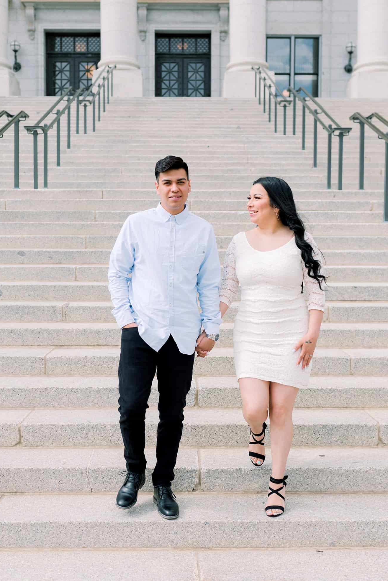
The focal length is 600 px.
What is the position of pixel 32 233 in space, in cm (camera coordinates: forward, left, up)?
(656, 177, 63)

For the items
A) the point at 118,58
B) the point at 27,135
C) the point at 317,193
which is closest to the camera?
the point at 317,193

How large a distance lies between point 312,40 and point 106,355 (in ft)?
70.6

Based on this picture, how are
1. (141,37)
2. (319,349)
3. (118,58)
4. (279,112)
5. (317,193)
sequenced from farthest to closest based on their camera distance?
(141,37) → (118,58) → (279,112) → (317,193) → (319,349)

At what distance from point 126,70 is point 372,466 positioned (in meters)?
15.5

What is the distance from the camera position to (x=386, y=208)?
6.88 metres

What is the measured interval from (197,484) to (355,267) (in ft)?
10.1

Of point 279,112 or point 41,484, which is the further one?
point 279,112

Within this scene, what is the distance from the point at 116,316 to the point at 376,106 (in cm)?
1224

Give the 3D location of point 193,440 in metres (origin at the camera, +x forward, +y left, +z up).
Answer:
(3.87, 0.01, -0.97)

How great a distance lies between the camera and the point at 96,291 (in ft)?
17.7

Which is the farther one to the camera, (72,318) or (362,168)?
(362,168)

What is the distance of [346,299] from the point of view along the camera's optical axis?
5375 millimetres

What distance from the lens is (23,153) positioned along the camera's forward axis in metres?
9.59

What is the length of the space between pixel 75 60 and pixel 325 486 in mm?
22420

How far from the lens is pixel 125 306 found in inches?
119

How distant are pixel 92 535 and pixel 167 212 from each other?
1759mm

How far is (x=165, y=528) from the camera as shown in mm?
3176

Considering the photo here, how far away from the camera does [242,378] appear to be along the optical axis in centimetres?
320

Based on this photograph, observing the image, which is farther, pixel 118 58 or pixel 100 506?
pixel 118 58

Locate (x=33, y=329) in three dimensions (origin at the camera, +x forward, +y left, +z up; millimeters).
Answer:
(4838, 1298, -316)

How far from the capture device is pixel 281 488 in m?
3.27

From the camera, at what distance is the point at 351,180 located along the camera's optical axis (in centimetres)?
840
